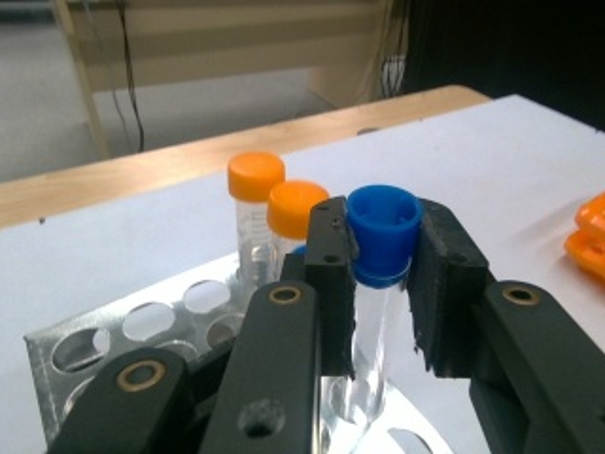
[request] What's the range from the camera to the metal rack @ (125, 331)? Roughly is fine.
[reply] 16cm
[request] Say how far the spot at (207, 292) is from the blue cap @ (382, 227). Roughly is fine.
[reply] 10cm
[request] At what distance from the camera does the blue cap @ (382, 227) appear? Roughly is fine.
[reply] 10cm
[request] depth from camera for the spot at (377, 369)
Roughly is fine.
[reply] 12cm
[request] please estimate depth for the spot at (0, 231)
Roughly is fine.
[reply] 31cm
